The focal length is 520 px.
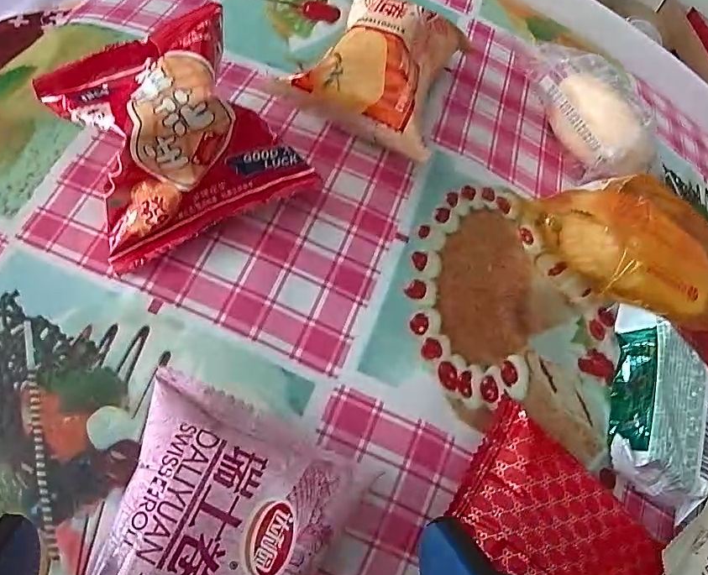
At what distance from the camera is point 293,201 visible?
0.186 meters

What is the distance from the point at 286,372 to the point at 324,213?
0.062 meters

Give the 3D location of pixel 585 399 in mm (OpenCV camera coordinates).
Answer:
(92, 39, 185)

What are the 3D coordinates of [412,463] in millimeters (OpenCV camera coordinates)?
(20, 53, 152)

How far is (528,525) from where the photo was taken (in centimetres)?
14.5

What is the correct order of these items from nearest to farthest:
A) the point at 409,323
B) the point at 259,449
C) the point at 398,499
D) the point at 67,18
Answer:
the point at 259,449, the point at 398,499, the point at 409,323, the point at 67,18

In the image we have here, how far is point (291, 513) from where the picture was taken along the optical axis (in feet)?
0.358

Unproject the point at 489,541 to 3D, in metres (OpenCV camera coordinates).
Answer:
(0.045, 0.073, 0.140)

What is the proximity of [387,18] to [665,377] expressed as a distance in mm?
175

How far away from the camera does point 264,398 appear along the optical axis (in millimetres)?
150

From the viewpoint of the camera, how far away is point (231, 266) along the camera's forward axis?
168mm

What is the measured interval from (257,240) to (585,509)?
0.478 feet

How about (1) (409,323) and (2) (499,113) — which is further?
(2) (499,113)

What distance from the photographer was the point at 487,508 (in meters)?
0.145

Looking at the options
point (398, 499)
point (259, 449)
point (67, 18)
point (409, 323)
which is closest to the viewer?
point (259, 449)

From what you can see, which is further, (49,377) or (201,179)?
(201,179)

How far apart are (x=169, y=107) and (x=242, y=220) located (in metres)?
0.052

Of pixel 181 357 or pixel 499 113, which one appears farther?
pixel 499 113

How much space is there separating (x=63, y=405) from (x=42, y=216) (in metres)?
0.074

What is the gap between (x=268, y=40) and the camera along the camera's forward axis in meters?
0.230

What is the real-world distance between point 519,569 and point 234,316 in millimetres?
121

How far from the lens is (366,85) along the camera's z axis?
0.188m

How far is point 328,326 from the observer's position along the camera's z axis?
0.167 meters
